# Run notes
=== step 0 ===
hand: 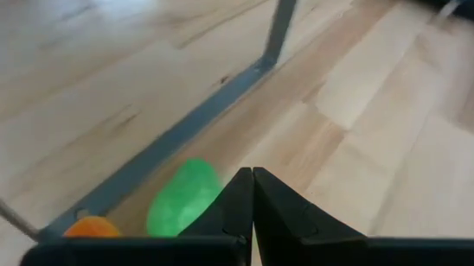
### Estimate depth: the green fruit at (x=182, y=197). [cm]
15.3cm.

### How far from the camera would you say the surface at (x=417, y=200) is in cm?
18.9cm.

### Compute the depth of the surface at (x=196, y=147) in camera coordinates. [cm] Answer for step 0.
18.6cm.

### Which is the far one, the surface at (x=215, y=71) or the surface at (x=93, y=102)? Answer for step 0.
The surface at (x=215, y=71).

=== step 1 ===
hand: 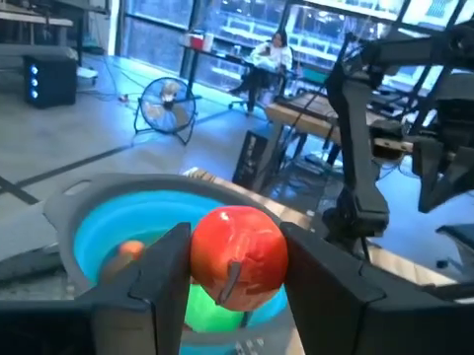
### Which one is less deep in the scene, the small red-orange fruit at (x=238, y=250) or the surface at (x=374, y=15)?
The small red-orange fruit at (x=238, y=250).

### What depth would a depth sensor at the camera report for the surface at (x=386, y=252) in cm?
73.6cm.

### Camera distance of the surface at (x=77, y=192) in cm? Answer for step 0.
15.5cm.

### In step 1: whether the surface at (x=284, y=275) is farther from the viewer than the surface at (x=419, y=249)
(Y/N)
N.

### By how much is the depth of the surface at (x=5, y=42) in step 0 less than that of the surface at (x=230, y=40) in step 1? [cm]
384.1cm.

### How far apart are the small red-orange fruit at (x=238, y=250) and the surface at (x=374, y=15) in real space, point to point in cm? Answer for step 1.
448.4cm.

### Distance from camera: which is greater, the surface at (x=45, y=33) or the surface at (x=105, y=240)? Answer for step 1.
The surface at (x=45, y=33).

